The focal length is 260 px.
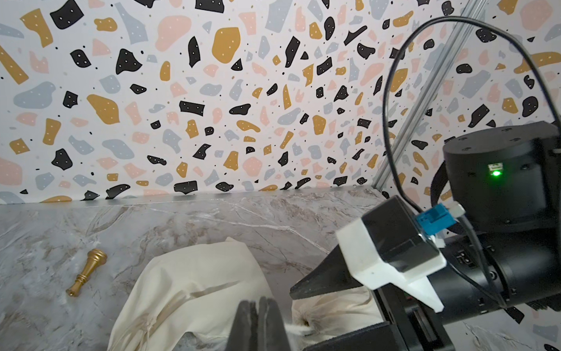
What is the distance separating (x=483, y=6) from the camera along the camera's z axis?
2.307 ft

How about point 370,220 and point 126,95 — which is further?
point 126,95

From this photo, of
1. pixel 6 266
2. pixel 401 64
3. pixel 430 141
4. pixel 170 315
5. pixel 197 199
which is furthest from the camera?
pixel 430 141

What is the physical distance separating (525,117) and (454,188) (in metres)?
0.64

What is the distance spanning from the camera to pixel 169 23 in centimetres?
42.7

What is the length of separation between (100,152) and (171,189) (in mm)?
173

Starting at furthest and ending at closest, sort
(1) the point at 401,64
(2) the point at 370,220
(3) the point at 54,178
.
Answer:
(1) the point at 401,64 → (3) the point at 54,178 → (2) the point at 370,220

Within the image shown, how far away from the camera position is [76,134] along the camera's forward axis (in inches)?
17.61

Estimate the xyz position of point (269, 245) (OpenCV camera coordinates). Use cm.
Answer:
(-2.5, 14.0, 56.7)

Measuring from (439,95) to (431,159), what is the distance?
0.586 ft

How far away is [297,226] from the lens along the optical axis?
647mm

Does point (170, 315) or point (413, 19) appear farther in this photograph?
point (413, 19)

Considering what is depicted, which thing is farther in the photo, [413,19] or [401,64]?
[401,64]

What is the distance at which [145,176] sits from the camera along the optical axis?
0.56 metres

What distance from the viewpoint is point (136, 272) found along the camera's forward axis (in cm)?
42.7

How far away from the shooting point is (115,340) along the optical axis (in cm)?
31.1

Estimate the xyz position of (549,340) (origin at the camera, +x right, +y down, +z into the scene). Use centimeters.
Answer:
(58.4, 33.5, 63.9)

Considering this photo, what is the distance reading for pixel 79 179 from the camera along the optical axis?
49.1 centimetres

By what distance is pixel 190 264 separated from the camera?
0.37 metres

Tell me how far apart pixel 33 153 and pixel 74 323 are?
0.940ft

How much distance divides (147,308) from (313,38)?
21.87 inches

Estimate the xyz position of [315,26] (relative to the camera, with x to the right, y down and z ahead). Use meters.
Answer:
(0.073, -0.299, 0.558)

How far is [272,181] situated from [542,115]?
63.7cm
